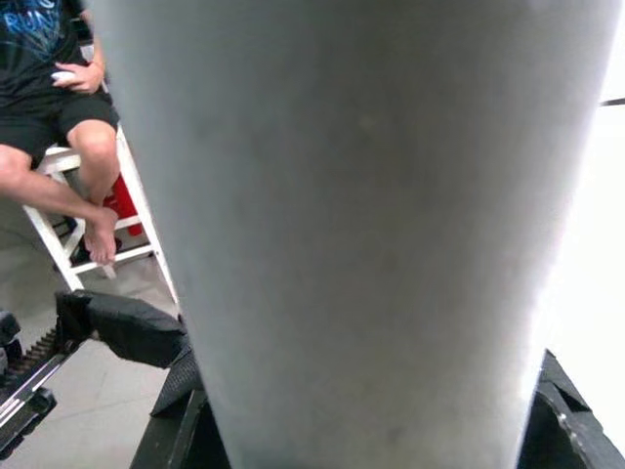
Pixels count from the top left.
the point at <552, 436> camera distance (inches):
2.5
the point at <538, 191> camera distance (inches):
1.8
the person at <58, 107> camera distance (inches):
42.0
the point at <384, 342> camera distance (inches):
2.0
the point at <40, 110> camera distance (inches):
41.3
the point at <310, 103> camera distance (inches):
1.5
